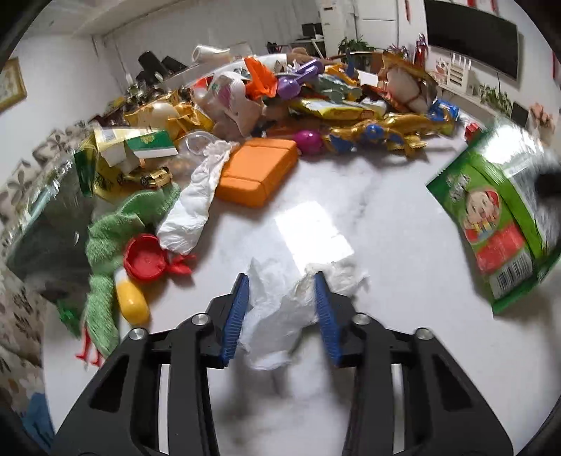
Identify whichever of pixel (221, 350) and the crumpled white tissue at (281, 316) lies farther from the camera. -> crumpled white tissue at (281, 316)
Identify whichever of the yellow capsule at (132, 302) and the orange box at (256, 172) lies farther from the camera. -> orange box
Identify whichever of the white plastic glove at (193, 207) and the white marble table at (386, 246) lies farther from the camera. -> white plastic glove
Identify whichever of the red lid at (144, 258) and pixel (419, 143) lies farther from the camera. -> pixel (419, 143)
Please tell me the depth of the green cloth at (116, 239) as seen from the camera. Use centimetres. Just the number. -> 13.5
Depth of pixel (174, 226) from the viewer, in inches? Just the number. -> 5.9
